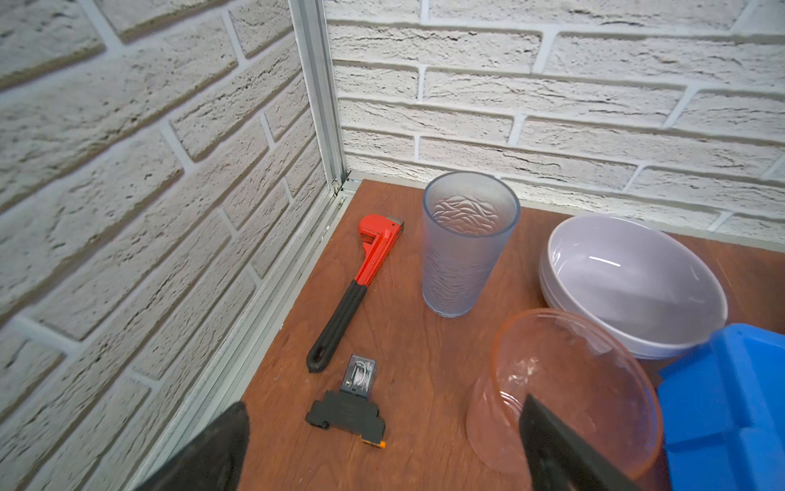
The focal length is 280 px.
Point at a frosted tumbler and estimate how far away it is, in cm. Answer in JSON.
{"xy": [470, 203], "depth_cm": 27.5}
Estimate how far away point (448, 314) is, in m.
0.323
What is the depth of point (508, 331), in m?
0.165
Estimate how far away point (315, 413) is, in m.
0.252
